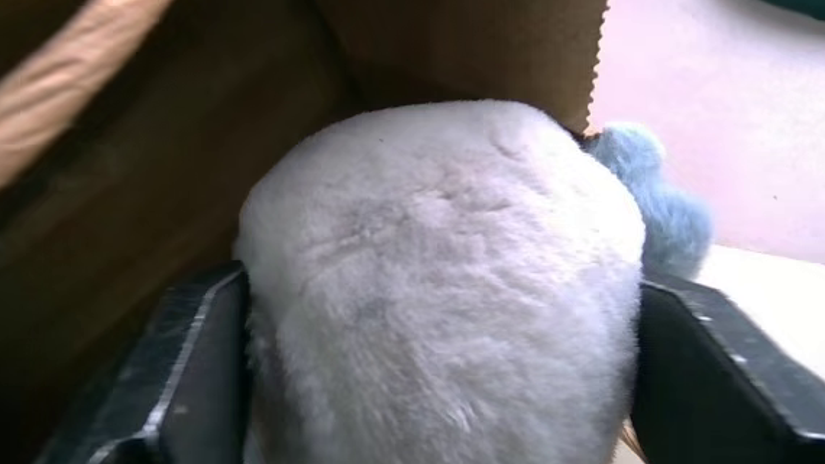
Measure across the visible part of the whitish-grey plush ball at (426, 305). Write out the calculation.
Real size ≈ 6.5 cm
Endpoints: (239, 231), (633, 388)
Apparent size = sqrt((633 - 239)^2 + (388 - 231)^2) = 424 px
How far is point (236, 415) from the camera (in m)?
0.080
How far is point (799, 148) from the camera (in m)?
0.206
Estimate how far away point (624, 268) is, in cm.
8.2
